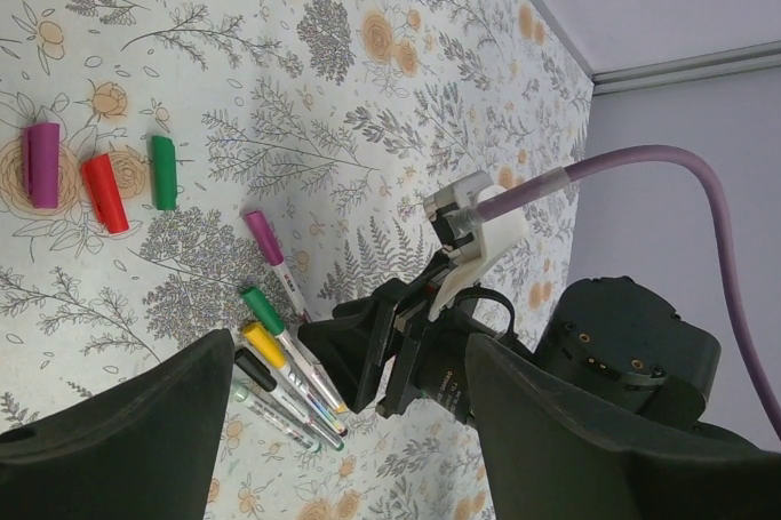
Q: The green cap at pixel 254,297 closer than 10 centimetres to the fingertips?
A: No
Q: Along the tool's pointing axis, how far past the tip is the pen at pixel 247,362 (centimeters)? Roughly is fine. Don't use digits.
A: Nine centimetres
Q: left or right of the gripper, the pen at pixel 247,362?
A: Left
